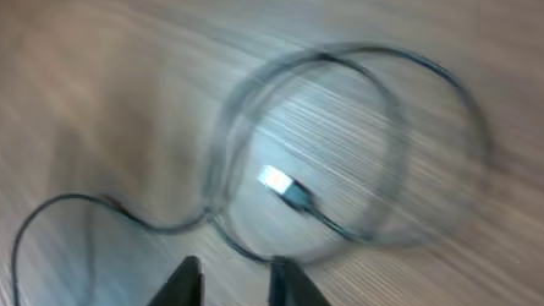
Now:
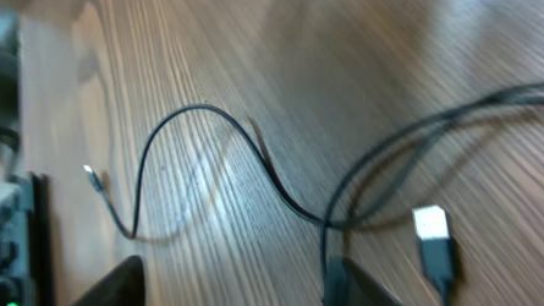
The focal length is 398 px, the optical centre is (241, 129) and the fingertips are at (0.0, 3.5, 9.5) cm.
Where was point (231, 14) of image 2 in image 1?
[24, 173]
